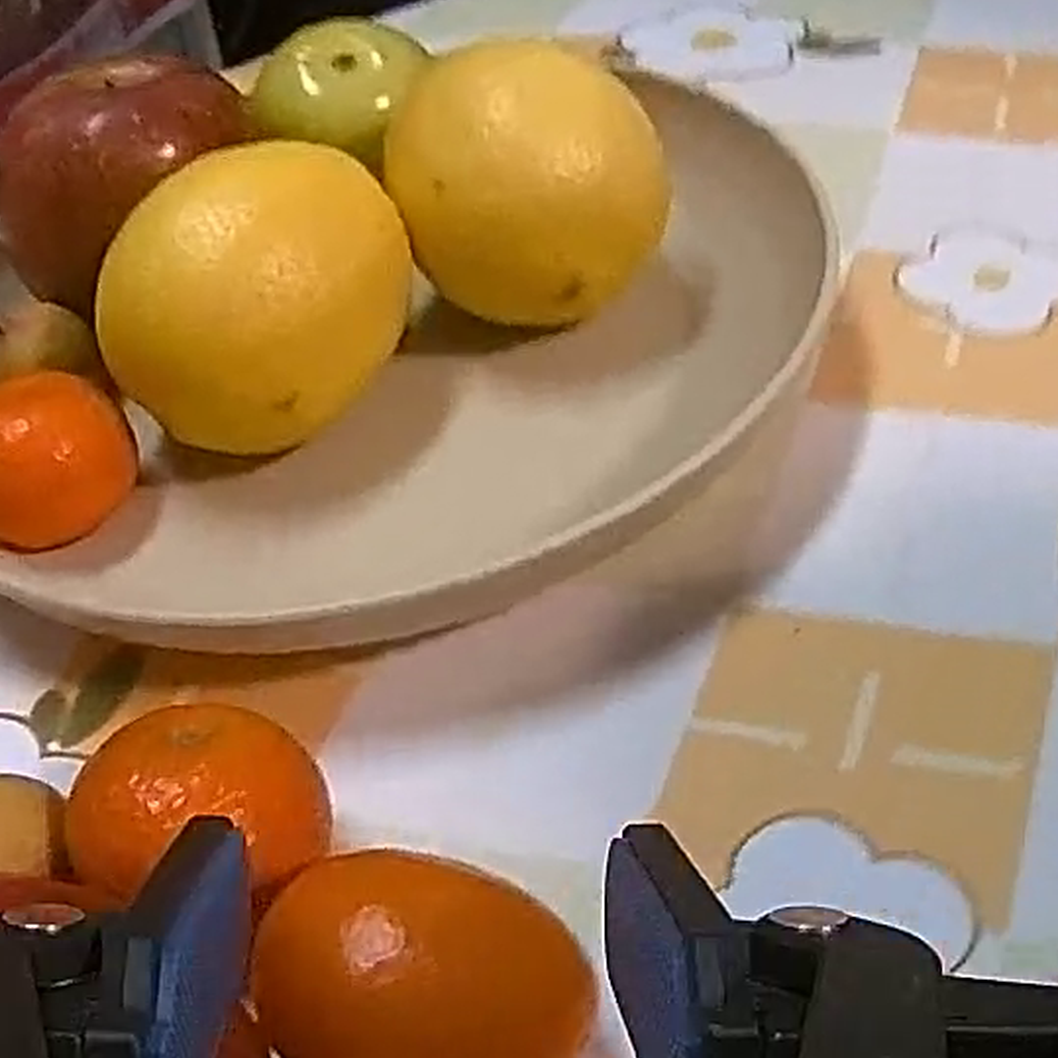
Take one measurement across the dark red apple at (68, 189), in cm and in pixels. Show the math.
True size ~ 6.0 cm
Edge pixels: (7, 259), (182, 62)
Size in pixels = sqrt((182 - 7)**2 + (259 - 62)**2) = 264 px
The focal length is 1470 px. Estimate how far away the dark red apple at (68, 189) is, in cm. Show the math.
Distance = focal length * true size / size in pixels = 1470 * 6.0 / 264 = 33.4 cm
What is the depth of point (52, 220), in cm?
31.0
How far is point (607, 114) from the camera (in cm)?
29.1
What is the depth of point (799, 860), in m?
0.217
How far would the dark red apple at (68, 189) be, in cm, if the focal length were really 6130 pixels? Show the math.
Distance = focal length * true size / size in pixels = 6130 * 6.0 / 264 = 139.3 cm
